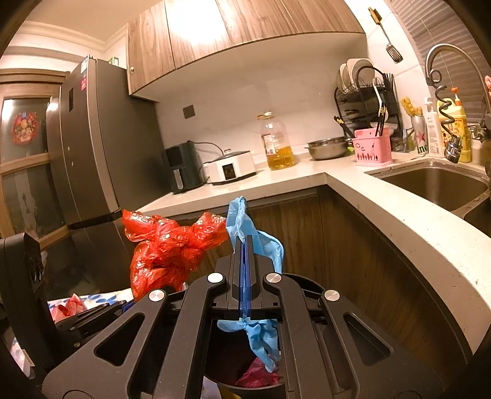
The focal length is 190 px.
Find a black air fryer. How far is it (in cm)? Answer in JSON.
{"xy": [181, 167], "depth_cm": 108.7}
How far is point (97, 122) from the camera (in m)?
0.688
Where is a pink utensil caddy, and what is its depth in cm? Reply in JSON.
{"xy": [373, 147], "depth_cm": 52.3}
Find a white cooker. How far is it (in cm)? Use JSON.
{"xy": [230, 167], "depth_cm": 97.0}
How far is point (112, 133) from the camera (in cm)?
80.3
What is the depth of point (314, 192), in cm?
70.6
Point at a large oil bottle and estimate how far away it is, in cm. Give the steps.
Location: (276, 144)
Edge pixels: (262, 143), (287, 136)
Span in pixels = sqrt((287 - 262)^2 + (143 - 136)^2) = 26 px
Real span ≈ 14.8 cm
Depth = focal length * real span / span in pixels = 190 * 14.8 / 26 = 108.2 cm
